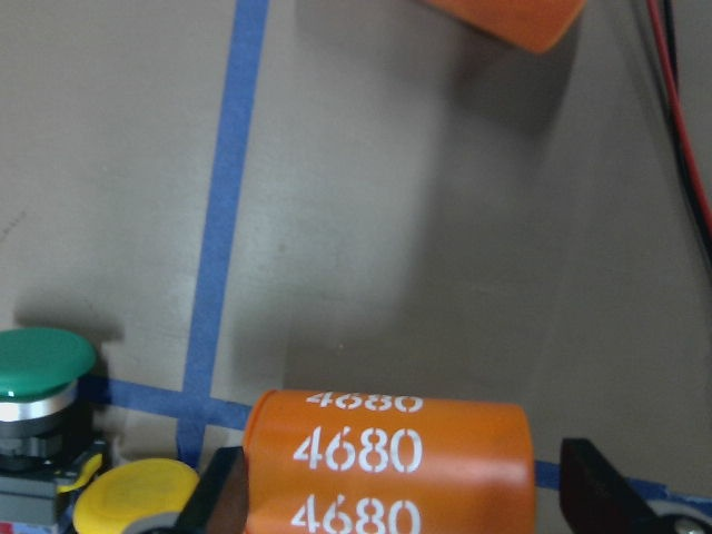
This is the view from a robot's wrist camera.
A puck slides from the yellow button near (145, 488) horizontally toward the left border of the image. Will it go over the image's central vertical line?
no

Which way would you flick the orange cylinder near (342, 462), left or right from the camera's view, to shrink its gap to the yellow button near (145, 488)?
left

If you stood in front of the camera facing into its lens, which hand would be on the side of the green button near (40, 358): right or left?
right

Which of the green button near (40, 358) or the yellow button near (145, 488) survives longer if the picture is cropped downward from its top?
the yellow button

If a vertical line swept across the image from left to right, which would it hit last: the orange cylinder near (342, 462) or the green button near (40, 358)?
the orange cylinder

